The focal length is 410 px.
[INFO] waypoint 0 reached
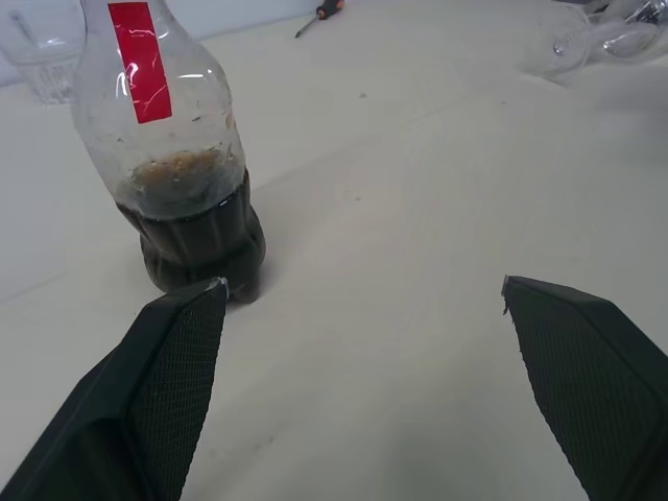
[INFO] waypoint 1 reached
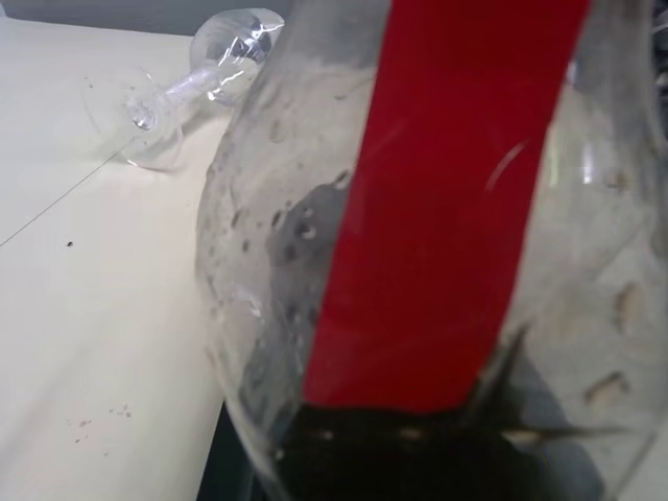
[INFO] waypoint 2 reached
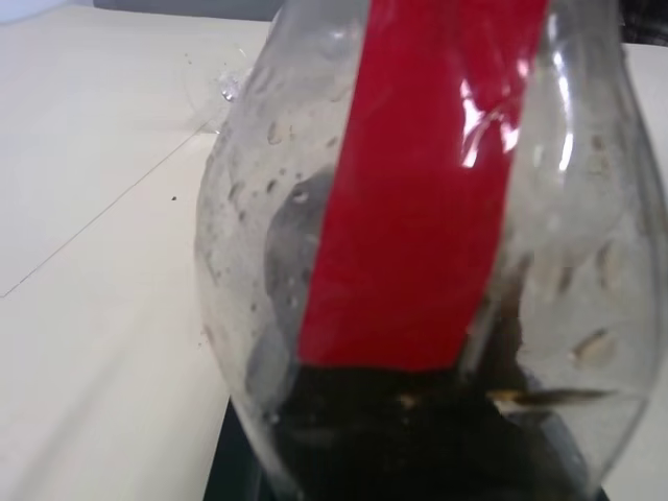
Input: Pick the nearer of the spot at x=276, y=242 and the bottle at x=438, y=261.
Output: The bottle at x=438, y=261, by the look of it.
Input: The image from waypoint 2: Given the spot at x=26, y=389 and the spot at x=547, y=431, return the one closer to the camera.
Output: It looks like the spot at x=547, y=431 is nearer.
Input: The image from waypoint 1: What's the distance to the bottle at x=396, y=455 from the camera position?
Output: It's about 0.057 m away.
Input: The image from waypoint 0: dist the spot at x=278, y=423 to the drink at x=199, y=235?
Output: Approximately 0.085 m.
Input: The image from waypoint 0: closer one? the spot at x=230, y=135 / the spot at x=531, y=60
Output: It's the spot at x=230, y=135.
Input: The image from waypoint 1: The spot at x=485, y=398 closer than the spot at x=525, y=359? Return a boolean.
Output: true
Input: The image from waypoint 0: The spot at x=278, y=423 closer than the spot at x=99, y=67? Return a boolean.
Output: false
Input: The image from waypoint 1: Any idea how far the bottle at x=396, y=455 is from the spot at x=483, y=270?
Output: Just about 0.029 m.
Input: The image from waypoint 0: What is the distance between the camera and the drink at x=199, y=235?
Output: Around 0.179 m.
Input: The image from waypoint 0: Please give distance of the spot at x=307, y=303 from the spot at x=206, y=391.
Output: I'd say 0.127 m.
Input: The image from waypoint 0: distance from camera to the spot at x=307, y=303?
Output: It's roughly 0.211 m from the lens.
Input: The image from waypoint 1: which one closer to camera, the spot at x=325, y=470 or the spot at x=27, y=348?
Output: The closer one is the spot at x=325, y=470.
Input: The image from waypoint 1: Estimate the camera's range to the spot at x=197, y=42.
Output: The camera is 0.308 m from the spot at x=197, y=42.
